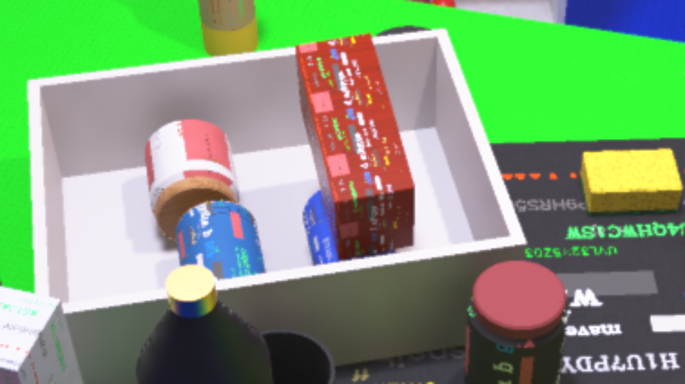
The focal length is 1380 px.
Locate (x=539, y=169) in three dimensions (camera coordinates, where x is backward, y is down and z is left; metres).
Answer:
(-1.380, -0.023, -0.198)

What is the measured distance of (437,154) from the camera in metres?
1.396

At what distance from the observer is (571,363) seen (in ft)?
3.929

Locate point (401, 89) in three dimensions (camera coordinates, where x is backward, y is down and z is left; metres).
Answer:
(-1.384, -0.102, -0.059)

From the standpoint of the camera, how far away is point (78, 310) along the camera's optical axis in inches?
43.34

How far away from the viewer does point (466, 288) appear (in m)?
1.165

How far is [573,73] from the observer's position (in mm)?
1490

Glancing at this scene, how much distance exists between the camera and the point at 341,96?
3.864ft

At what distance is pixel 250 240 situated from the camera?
1.231 m

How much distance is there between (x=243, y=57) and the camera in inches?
52.35

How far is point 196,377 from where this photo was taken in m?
0.874

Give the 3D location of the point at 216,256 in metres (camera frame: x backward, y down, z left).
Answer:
(-1.199, 0.056, 0.109)
